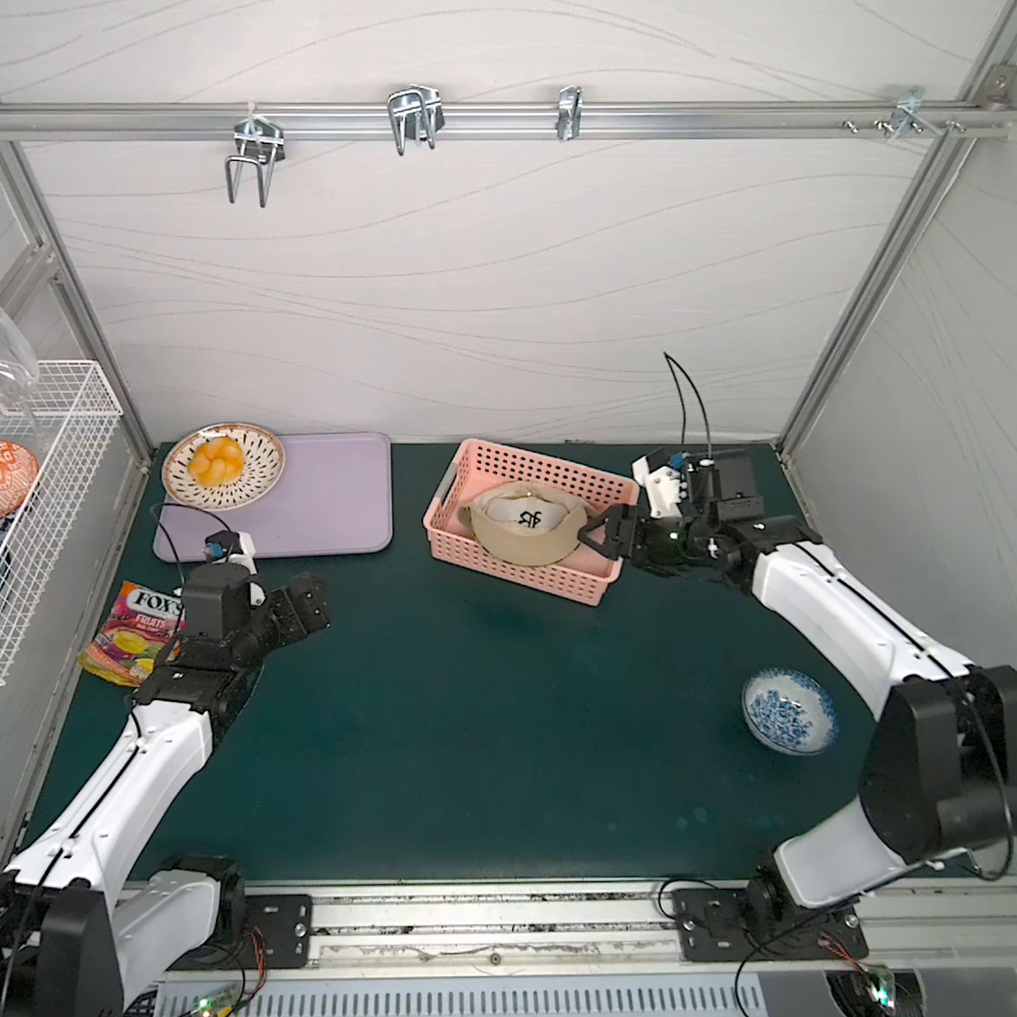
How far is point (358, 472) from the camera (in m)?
1.18
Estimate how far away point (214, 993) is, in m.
0.71
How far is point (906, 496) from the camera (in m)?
0.84
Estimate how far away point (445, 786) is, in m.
0.87
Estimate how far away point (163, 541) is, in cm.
109.4
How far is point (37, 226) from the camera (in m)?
0.91
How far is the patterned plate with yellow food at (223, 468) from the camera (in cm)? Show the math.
Physical size ≈ 20.6 cm
Opposite edges: (162, 468), (284, 468)
Apparent size = 284 − 162 = 122 px
Focal length ≈ 680 px
Distance = focal length × physical size / apparent size = 680 × 20.6 / 122 = 114.8 cm
